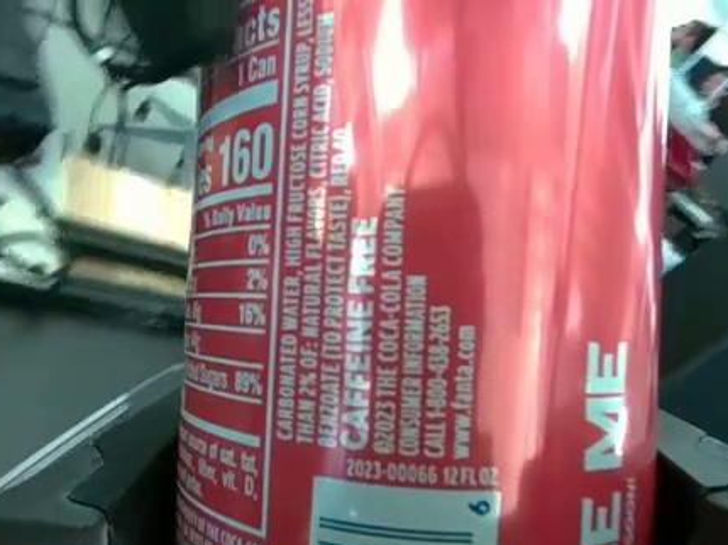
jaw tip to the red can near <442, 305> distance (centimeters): 5.6
